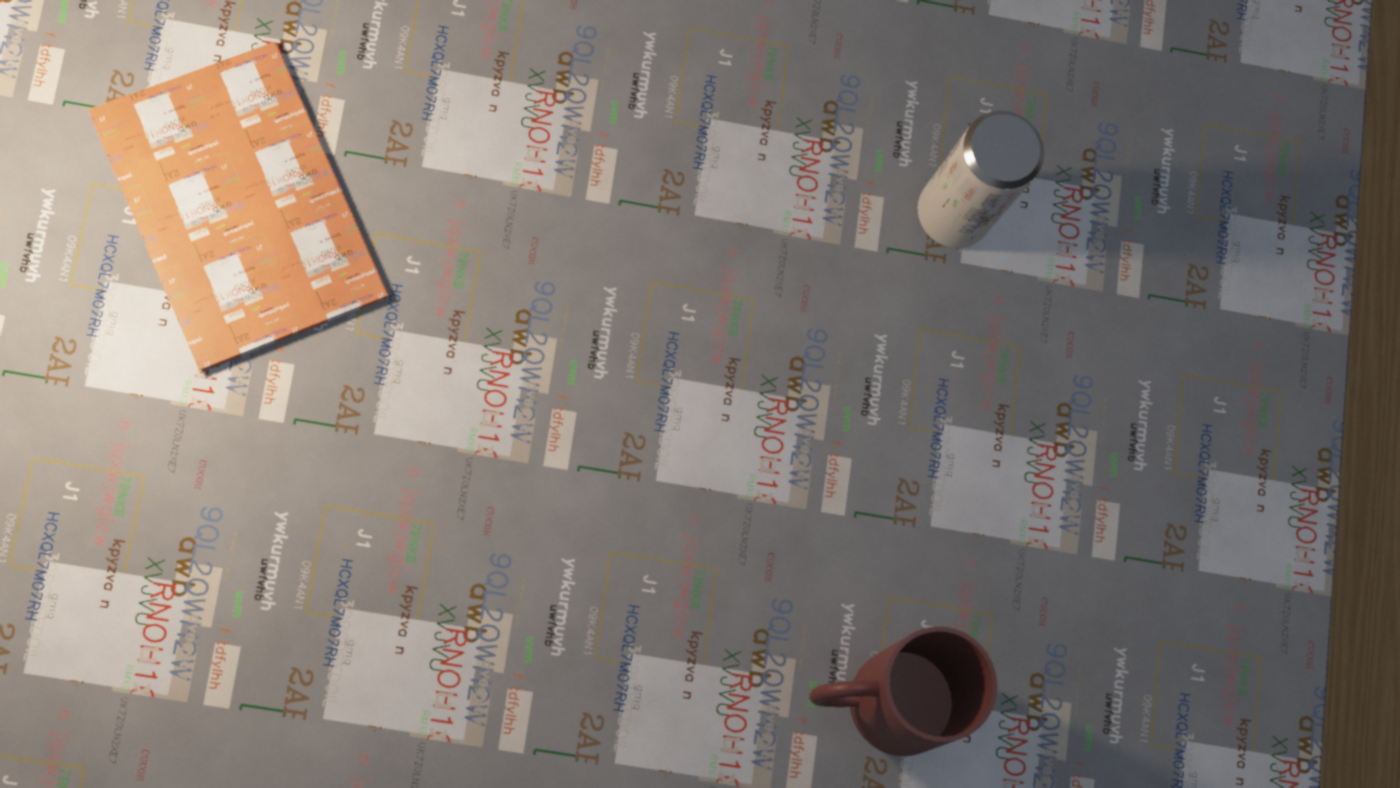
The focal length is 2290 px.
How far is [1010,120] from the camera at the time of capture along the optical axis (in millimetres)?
1460

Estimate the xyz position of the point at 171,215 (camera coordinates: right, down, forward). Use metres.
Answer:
(-0.345, -0.117, 1.496)

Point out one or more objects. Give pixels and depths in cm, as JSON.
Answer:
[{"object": "can", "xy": [980, 179], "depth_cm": 145.2}]

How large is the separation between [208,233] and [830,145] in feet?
1.40

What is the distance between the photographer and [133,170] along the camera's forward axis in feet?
4.92

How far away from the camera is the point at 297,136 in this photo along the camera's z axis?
1.52 metres

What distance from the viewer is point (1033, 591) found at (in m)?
1.53

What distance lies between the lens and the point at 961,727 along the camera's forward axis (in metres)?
1.44

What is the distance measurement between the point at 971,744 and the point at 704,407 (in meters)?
0.28

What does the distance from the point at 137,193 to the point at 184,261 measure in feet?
0.18

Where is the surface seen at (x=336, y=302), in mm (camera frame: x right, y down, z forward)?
(-238, -60, 1498)

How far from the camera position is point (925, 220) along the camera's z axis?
1563 mm

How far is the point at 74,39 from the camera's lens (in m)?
1.52

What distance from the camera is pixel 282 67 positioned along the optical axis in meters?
1.53

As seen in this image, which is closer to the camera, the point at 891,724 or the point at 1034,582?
the point at 891,724

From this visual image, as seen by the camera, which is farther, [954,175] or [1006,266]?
[1006,266]

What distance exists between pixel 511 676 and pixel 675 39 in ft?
1.49

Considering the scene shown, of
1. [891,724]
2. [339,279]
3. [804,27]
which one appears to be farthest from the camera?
[804,27]
